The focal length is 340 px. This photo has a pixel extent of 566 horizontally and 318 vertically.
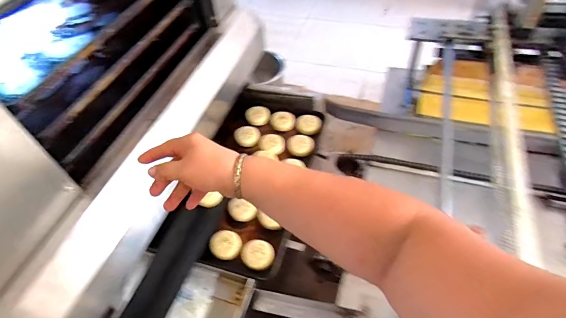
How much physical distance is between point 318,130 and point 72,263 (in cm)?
74.5

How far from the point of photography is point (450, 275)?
28.4 centimetres

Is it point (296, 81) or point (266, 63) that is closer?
point (266, 63)

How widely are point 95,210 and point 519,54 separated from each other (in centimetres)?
119.5

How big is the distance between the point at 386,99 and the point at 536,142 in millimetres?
481

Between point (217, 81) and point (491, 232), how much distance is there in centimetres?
79.8

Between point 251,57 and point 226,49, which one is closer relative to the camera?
point 226,49

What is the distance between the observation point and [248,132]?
111.5 centimetres

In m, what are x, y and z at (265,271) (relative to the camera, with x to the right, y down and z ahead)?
(-0.042, 0.276, 0.834)

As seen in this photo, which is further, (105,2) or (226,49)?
(226,49)

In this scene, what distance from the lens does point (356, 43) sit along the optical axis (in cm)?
250.4

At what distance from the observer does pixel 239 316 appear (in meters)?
0.811

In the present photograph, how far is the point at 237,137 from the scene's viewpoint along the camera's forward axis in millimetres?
1112

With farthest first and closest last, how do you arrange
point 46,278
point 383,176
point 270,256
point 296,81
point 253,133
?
1. point 296,81
2. point 253,133
3. point 383,176
4. point 270,256
5. point 46,278

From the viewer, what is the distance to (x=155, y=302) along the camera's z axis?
0.806 meters

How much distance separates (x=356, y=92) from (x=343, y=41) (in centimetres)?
48.4

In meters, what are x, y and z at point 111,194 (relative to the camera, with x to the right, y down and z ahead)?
(-0.340, 0.070, 0.673)

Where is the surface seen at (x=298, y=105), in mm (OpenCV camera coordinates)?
(54, -185, 1176)

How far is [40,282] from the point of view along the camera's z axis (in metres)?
0.588

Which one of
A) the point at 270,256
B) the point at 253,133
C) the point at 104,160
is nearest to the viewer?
the point at 104,160

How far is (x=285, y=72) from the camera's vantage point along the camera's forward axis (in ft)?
8.691

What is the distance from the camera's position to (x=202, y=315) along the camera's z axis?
2.606 feet

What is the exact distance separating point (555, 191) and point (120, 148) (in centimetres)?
111.1
